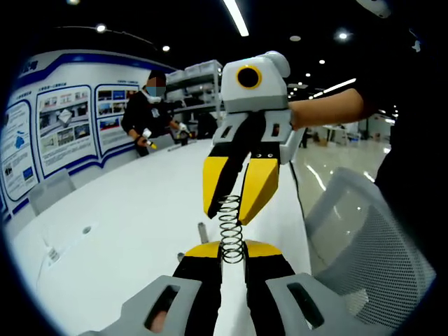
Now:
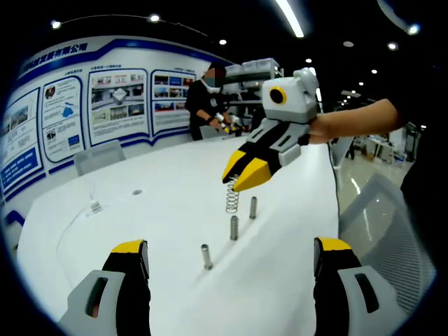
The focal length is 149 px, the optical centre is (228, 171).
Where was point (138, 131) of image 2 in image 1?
[87, 154]
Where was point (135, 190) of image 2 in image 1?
[85, 228]
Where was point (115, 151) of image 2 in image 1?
[66, 181]
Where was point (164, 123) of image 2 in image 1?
[111, 142]
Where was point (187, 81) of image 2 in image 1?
[130, 93]
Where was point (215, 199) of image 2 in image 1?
[164, 226]
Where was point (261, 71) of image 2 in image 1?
[204, 74]
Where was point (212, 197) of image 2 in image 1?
[161, 225]
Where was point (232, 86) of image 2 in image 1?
[175, 93]
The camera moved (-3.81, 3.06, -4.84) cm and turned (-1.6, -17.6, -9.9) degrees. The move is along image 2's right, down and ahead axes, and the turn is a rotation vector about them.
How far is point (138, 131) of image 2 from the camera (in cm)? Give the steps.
Same point in image 1: (87, 154)
Lens distortion: too large to triangulate
Estimated depth: about 185.2 cm
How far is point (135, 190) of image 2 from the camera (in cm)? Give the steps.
Same point in image 1: (85, 228)
Lens distortion: too large to triangulate
Estimated depth: about 47.0 cm
